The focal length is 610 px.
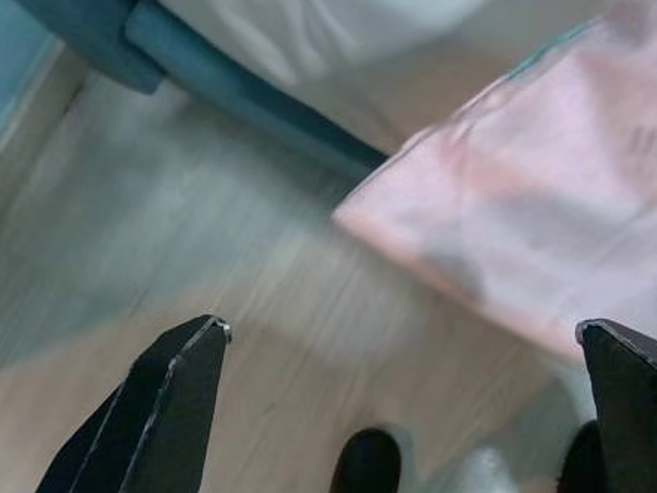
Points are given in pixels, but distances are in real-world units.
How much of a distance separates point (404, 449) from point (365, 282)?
180 mm

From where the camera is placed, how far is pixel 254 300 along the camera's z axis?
2.118 feet

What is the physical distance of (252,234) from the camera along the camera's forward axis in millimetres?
653

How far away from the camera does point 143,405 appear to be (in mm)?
81

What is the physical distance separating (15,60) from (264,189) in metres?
0.253

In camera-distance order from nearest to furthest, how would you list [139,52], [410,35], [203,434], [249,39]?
[203,434] → [410,35] → [249,39] → [139,52]

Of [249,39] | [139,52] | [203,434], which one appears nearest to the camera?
[203,434]

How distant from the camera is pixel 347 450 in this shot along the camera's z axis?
63.0cm

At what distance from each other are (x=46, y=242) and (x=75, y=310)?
0.078 metres

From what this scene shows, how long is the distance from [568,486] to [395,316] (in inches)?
10.02

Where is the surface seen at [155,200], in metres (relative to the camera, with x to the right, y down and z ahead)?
(-0.183, -0.049, 0.664)

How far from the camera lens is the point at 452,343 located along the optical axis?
636 millimetres

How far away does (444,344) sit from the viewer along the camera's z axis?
25.10 inches

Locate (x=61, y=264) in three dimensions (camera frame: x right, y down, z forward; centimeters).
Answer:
(-28.0, 1.9, 66.1)

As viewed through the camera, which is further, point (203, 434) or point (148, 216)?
point (148, 216)

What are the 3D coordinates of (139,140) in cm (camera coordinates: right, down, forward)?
(-20.1, -11.3, 66.7)

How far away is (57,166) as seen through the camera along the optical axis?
665 millimetres

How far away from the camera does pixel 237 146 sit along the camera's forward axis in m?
0.666

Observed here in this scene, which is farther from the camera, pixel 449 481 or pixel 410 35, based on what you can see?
pixel 449 481

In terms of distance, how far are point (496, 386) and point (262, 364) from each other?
0.248 meters

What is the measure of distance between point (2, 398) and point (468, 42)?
62.9 centimetres

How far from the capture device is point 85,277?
66.3 centimetres

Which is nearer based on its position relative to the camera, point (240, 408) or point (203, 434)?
point (203, 434)
